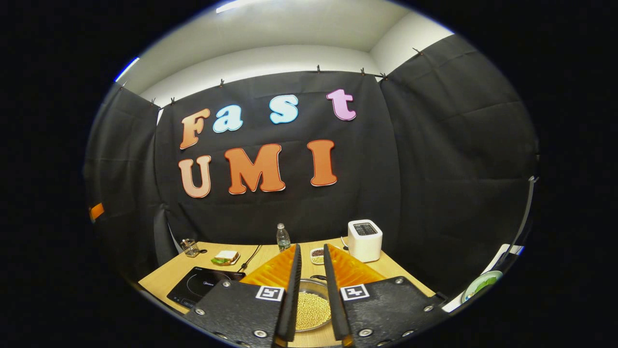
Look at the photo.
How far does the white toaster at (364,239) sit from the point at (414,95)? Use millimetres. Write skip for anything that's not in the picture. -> 1019
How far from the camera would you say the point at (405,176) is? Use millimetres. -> 902
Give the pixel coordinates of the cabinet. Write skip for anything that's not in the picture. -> skip
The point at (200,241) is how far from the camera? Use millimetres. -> 854
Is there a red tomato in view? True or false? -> false
